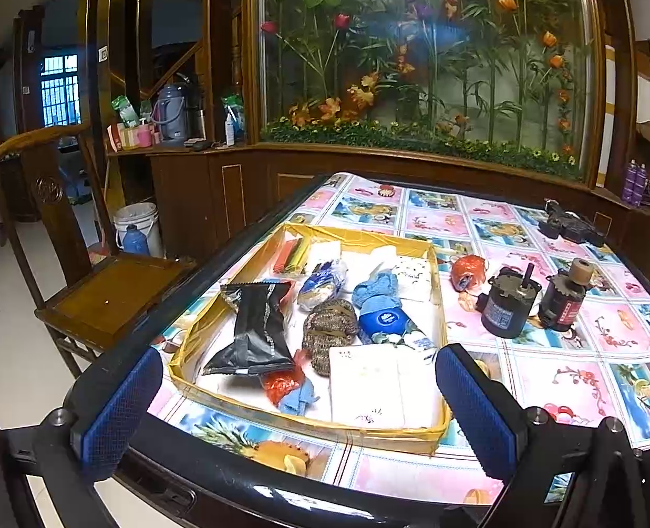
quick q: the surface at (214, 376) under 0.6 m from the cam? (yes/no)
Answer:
yes
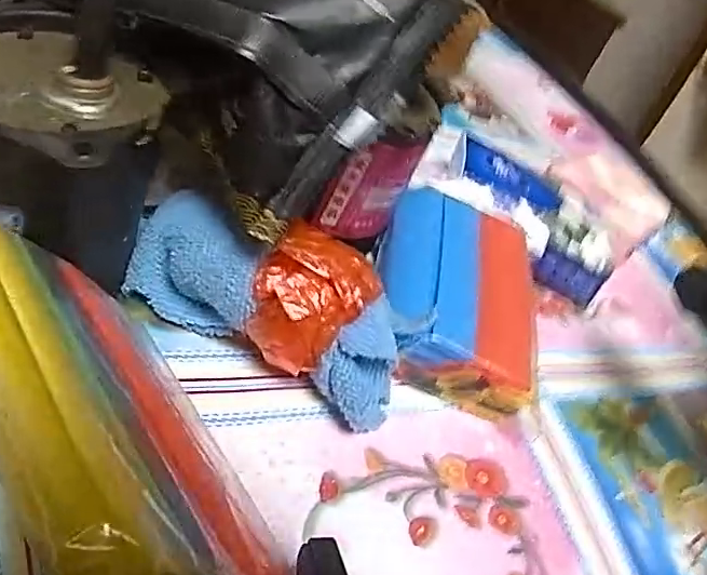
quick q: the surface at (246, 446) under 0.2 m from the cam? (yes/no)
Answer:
yes
